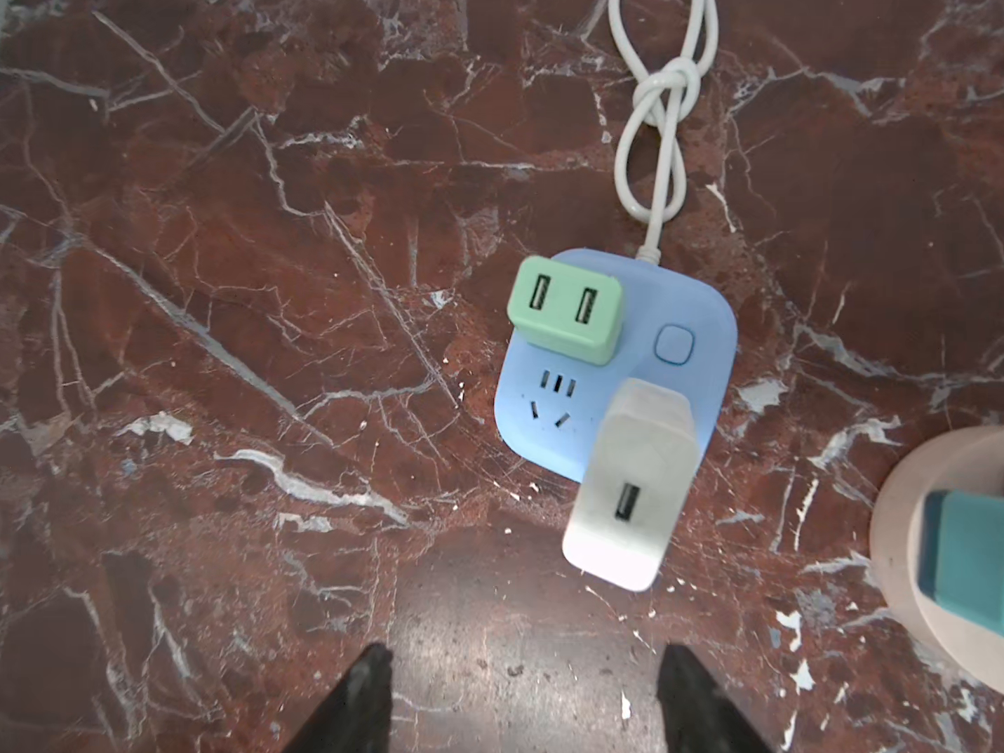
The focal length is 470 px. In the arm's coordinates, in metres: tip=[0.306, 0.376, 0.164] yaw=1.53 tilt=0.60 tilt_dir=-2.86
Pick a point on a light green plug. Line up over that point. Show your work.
Light green plug: pixel (563, 300)
Spot straight below the gripper: (579, 531)
Offset right in the image ≈ 0.002 m
Offset up in the image ≈ 0.091 m
Image right, in the arm's axes = (cos(yaw), sin(yaw)) = (cos(1.53), sin(1.53)) = (0.041, 0.999)
Image up, in the arm's axes = (-sin(yaw), cos(yaw)) = (-0.999, 0.041)
Move = offset right × image right + offset up × image up = 0.002 × (0.041, 0.999) + 0.091 × (-0.999, 0.041) = (-0.091, 0.006) m
Target = tip + move = (0.306, 0.376) + (-0.091, 0.006) = (0.215, 0.382) m
Distance to move = √((-0.091)² + 0.006²) = 0.091 m
Lined up before moving (within 0.02 m)? 0.091 ≥ 0.02, so no
